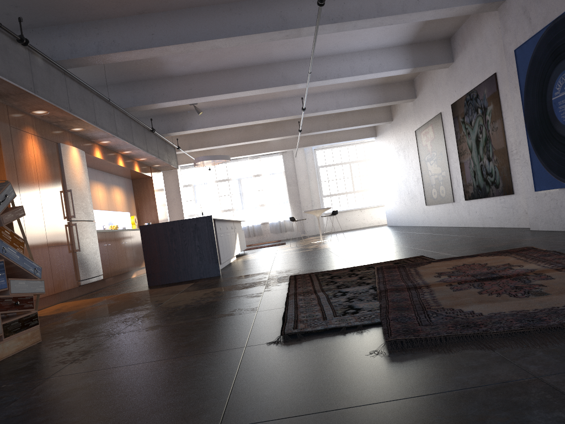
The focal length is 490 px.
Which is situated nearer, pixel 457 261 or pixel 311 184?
pixel 457 261

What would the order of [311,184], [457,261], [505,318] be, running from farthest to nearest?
1. [311,184]
2. [457,261]
3. [505,318]

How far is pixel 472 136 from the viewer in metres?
9.77

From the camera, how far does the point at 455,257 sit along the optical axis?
5.35 m

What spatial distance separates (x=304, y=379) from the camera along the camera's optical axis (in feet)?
6.67

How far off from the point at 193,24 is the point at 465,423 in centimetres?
699

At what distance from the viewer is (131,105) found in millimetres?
9936

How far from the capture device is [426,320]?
263 centimetres

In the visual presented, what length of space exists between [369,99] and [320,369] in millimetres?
11726

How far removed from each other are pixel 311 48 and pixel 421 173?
551cm

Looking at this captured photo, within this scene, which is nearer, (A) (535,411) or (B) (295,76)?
(A) (535,411)

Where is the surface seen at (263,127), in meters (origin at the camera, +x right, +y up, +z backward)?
(-1.29, 3.09, -15.82)

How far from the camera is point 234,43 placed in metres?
7.40

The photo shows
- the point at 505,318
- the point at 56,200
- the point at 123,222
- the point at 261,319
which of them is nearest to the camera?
the point at 505,318

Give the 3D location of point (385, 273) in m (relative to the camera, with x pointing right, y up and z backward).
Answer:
(0.80, -0.49, -4.74)

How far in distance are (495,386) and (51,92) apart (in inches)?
267

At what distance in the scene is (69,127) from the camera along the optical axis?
7.94m

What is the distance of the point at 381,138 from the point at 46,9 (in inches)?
516

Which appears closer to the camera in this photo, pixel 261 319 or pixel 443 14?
pixel 261 319

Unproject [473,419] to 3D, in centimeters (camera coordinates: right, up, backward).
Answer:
(50, -58, -144)

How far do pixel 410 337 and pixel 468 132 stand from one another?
28.0ft

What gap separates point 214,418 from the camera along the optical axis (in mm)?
1740

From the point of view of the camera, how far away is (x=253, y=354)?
2.55 meters
